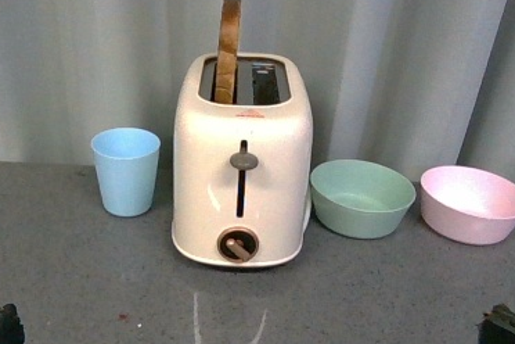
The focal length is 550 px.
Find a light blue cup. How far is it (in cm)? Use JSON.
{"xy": [121, 187], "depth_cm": 61.8}
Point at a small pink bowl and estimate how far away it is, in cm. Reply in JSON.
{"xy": [478, 193], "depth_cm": 67.8}
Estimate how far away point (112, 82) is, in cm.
67.5
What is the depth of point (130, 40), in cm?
66.0
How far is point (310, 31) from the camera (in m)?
0.665
